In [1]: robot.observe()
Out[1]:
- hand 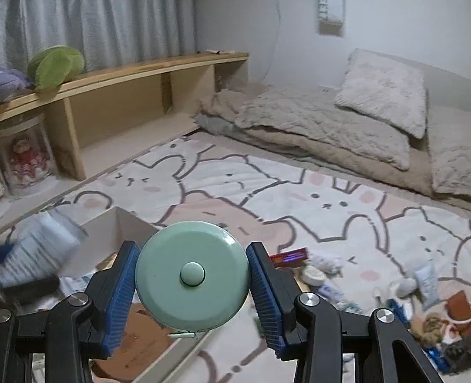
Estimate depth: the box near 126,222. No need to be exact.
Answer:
461 millimetres from the camera.
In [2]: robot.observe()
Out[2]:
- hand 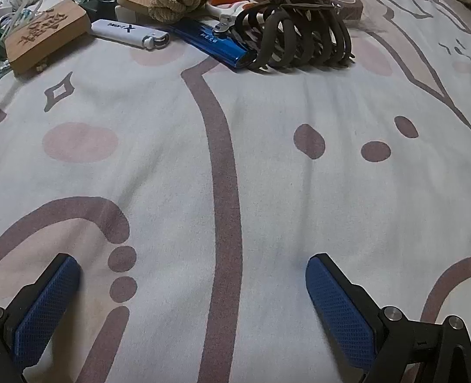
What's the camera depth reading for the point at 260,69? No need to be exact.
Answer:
Around 165 millimetres.
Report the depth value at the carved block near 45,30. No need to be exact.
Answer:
It's about 144 millimetres away.
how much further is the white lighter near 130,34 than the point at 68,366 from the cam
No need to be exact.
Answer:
The gap is 90 millimetres.
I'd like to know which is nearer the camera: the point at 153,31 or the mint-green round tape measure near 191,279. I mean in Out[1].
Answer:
I'd say the mint-green round tape measure near 191,279.
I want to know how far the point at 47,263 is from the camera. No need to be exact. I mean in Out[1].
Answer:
Approximately 155 millimetres.
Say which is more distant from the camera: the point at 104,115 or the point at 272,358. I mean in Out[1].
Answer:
My answer is the point at 104,115.
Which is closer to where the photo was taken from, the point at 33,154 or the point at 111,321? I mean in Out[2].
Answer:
That would be the point at 111,321.
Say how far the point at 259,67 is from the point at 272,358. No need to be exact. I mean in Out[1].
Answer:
I'd say 1314 millimetres.
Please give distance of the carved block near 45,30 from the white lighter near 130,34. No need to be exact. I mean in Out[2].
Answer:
74 millimetres
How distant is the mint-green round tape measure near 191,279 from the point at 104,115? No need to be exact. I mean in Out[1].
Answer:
I'd say 1028 millimetres.
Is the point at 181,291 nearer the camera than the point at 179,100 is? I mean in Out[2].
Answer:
yes
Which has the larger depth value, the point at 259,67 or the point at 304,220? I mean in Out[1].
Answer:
It would be the point at 259,67.
